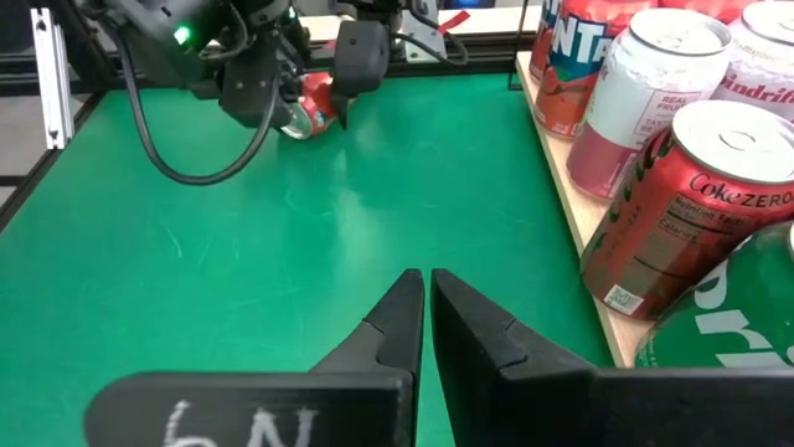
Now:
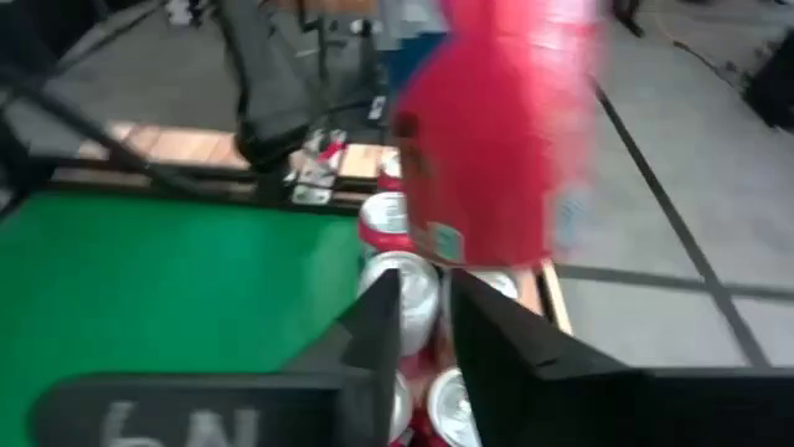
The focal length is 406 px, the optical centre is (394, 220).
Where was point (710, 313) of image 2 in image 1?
hidden
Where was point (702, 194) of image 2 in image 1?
hidden
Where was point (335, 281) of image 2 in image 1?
[481, 129]
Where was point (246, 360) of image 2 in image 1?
[413, 213]
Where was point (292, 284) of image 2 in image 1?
[433, 137]
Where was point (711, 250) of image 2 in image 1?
hidden
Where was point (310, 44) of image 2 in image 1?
out of view
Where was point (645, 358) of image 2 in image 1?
hidden
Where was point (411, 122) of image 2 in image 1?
moved
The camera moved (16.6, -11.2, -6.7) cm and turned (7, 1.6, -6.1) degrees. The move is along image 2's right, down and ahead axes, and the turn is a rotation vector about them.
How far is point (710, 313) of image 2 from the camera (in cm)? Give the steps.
In image 1: hidden, so can't triangulate
Depth by eye: about 152.8 cm
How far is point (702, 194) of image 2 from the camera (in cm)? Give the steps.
In image 1: hidden, so can't triangulate
Depth by eye: about 206.2 cm
